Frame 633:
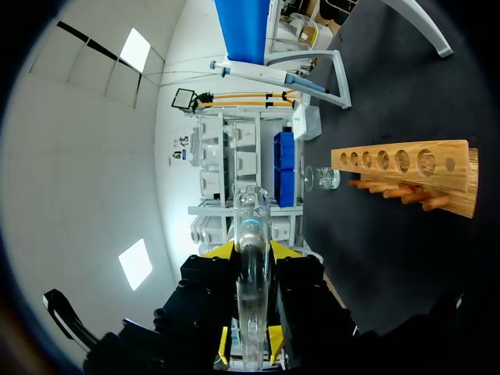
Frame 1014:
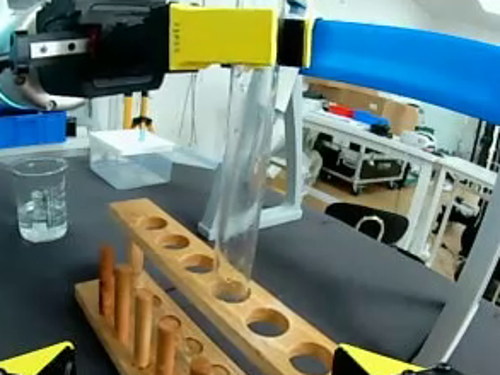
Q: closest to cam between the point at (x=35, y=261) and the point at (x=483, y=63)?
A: Looks like the point at (x=483, y=63).
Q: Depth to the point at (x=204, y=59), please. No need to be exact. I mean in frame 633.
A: Depth: 2.2m.
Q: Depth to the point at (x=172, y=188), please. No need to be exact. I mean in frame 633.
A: It's about 2.4m away.
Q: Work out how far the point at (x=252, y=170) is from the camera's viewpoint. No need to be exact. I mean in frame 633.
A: Around 1.8m.
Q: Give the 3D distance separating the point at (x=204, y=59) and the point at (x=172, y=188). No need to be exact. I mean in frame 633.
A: It comes to 2.3m.
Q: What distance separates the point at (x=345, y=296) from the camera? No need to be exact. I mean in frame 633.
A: About 0.3m.
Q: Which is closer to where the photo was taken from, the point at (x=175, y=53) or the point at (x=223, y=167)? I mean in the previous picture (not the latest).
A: The point at (x=223, y=167) is closest.
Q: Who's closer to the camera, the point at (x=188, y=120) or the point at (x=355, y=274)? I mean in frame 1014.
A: The point at (x=355, y=274) is nearer the lens.
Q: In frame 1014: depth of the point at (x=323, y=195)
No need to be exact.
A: That's 2.5m.
